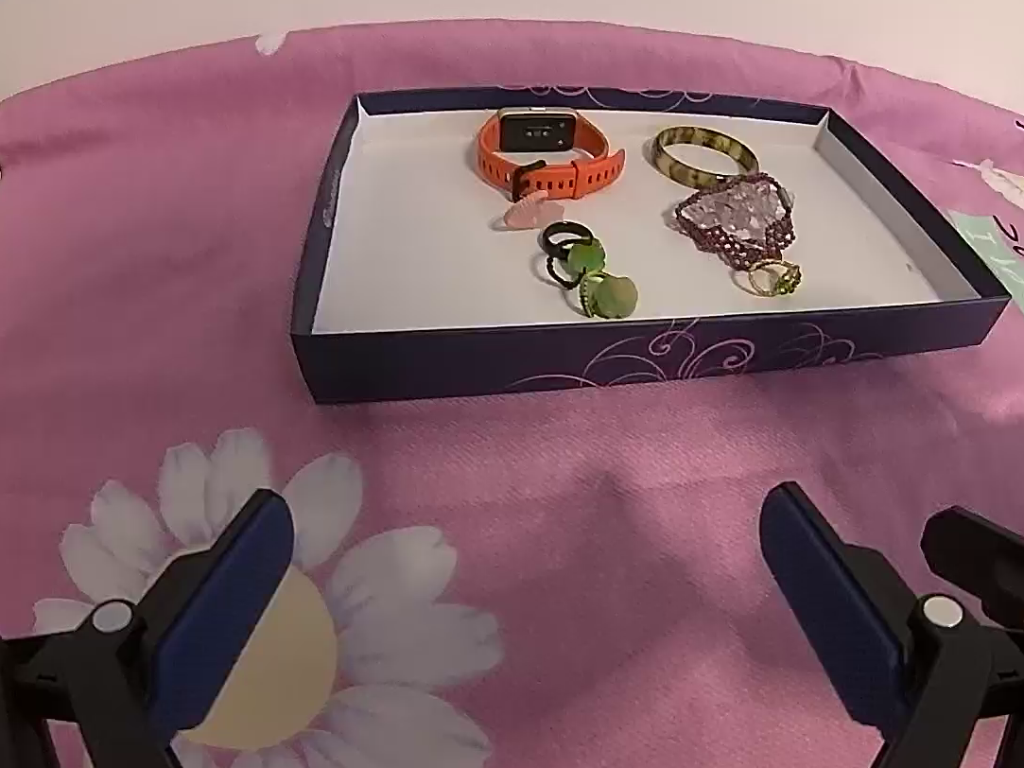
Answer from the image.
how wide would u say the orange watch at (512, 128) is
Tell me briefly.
roughly 0.072 meters
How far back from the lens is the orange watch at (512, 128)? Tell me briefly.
Looks like 0.294 meters.
